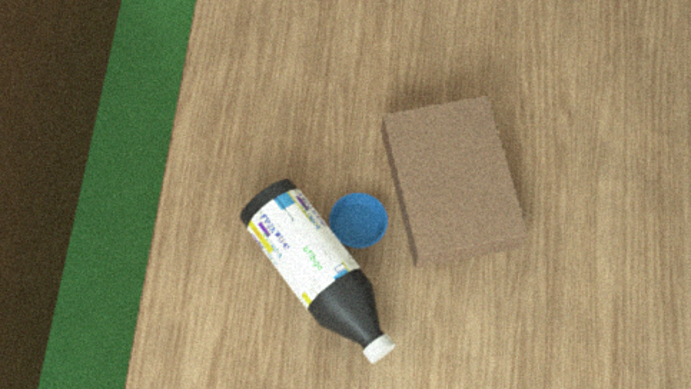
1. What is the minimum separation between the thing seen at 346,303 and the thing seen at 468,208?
~54 mm
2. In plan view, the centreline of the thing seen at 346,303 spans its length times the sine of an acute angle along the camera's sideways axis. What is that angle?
~40 deg
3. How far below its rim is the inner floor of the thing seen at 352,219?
~9 mm
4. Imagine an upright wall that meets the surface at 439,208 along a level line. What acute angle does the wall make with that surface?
~90 deg
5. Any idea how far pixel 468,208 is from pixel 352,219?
~126 mm
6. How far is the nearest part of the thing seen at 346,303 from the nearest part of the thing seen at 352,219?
~11 mm
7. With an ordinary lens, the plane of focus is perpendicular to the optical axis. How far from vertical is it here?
~69 deg
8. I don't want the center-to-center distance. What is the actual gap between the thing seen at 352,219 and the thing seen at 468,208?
~17 mm
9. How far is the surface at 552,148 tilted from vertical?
~90 deg
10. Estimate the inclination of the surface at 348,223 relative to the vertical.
~90 deg
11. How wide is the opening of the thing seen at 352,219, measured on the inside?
~58 mm
